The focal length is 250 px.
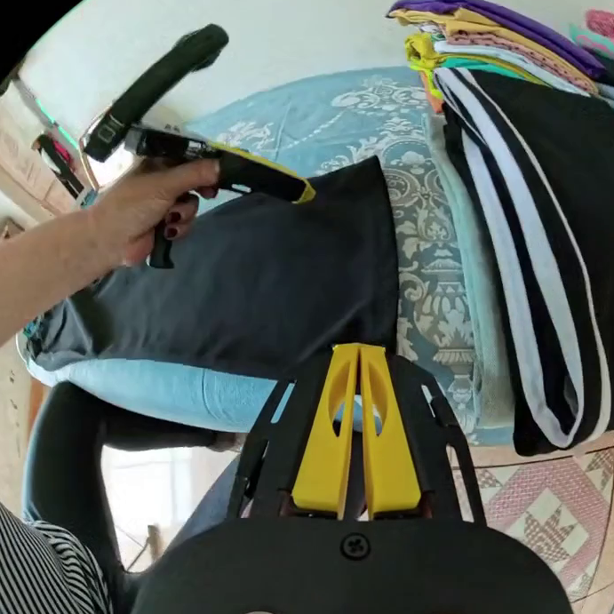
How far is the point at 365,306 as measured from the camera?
10.88 inches

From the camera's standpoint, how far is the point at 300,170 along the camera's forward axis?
47.7 centimetres

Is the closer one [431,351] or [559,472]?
[431,351]

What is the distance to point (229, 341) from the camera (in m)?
0.326

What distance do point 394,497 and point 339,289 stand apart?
0.261 meters

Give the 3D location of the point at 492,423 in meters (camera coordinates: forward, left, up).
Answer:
(0.162, -0.162, -0.098)

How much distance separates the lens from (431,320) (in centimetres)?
25.1

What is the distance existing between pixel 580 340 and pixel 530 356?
4.5cm

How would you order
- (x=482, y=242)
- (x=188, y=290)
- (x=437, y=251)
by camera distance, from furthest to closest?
(x=188, y=290)
(x=437, y=251)
(x=482, y=242)

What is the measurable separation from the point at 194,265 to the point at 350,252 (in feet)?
0.921

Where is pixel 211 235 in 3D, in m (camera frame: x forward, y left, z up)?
(0.457, 0.181, 0.135)

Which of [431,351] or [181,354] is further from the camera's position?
[181,354]

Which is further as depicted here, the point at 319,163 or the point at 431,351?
the point at 319,163

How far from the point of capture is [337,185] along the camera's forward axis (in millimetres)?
389

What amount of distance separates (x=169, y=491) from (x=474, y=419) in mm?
1476

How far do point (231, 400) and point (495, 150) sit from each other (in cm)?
39.5

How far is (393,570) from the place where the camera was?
2.9cm

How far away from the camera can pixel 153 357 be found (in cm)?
37.2

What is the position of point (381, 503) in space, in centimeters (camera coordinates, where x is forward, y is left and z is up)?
(4.9, -1.7, -5.0)

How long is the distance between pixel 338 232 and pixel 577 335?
30.1cm

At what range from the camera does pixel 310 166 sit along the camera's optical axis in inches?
18.55

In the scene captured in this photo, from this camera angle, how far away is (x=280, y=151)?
552 millimetres

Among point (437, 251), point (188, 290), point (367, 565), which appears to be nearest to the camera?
point (367, 565)
